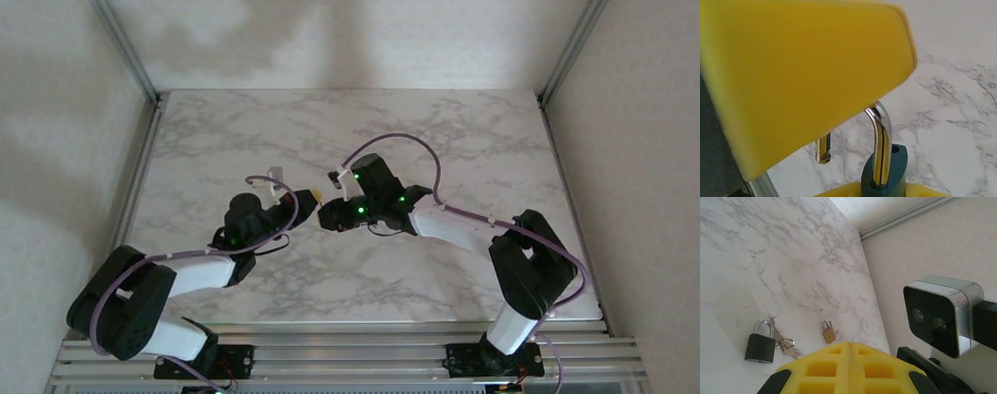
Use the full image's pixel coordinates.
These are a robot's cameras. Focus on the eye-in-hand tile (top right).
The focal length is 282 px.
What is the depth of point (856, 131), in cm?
26.6
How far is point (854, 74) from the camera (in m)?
0.052
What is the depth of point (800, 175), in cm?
30.8
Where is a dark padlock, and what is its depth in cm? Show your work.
Position in the image: (883, 189)
Edges: (861, 179), (905, 181)
Size in pixels = √((905 − 861)² + (181 − 179)²) = 44 px
Actual size ≈ 1.3 cm
Depth = focal length × actual size / size in pixels = 282 × 1.3 / 44 = 8.3 cm
